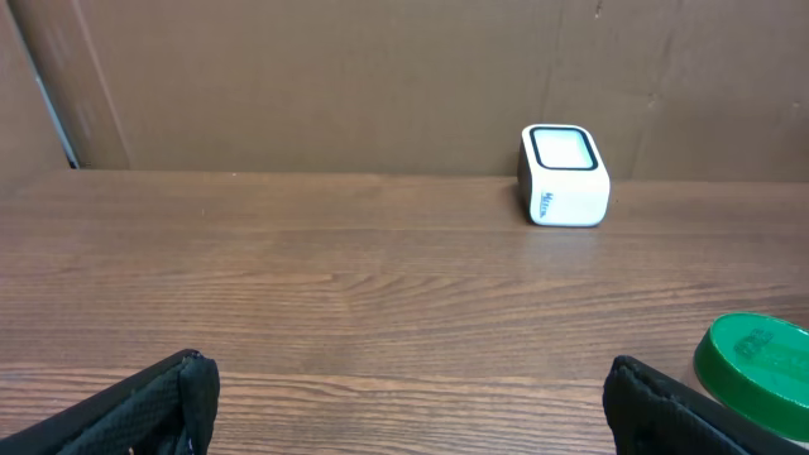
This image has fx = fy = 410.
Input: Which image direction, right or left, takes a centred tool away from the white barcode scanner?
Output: left
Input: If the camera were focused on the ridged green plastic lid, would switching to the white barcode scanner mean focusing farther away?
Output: yes
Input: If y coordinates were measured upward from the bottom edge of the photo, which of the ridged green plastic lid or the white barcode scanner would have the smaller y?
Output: the ridged green plastic lid
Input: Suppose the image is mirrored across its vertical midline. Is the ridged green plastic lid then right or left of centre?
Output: left
